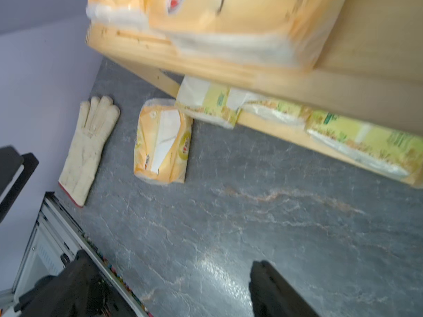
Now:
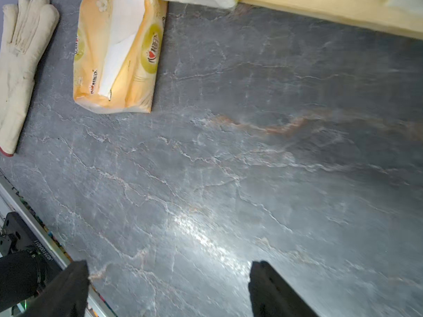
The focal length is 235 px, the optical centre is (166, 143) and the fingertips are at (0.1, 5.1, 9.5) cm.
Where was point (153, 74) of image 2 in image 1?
[185, 160]
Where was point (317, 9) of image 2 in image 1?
[277, 134]
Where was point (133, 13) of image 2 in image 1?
[173, 125]
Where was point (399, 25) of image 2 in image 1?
[317, 148]
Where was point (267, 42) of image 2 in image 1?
[254, 145]
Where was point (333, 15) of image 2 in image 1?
[285, 138]
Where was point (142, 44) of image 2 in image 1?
[179, 143]
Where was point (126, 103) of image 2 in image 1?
[170, 179]
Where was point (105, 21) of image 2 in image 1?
[155, 124]
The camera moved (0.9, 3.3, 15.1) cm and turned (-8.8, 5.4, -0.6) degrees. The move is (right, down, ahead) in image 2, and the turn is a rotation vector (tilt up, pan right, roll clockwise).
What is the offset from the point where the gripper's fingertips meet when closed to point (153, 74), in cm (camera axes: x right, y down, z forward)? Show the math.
Same point in image 1: (185, 160)
Lens distortion: small, but non-square pixels can throw off triangulation
Estimated depth: about 24.7 cm
Right of the camera: about -1.3 cm
Down from the camera: about -6.7 cm
Offset = (right, down, depth) - fingertips = (-1.3, -6.7, 24.7) - (0.1, 5.1, 9.5) = (-1.4, -11.8, 15.2) cm
If I closed now, would that point be between the fingertips? no
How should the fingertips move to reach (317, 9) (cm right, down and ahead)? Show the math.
Same point in image 1: (277, 134)
Lens distortion: small
Without the rotation = (277, 134) rotated by (8.8, -5.4, 0.6) degrees = (253, 99)
Parallax in y = 99 - 9 = 90 px
Pixels from centre = 99 - 143 = -44 px
Depth = (focal length * move down - pixels from centre * move ahead) / parallax = (235 * 3.3 - (-44) * 15.1) / 90 = (775.5 - (-664.4)) / 90 = 1439.9 / 90 = 16.0 cm
Right of the camera: about 10.3 cm
Down from the camera: about -8.5 cm
Offset = (right, down, depth) - fingertips = (10.3, -8.5, 16.0) - (0.1, 5.1, 9.5) = (10.2, -13.6, 6.5) cm
If I closed now, would that point be between the fingertips? no
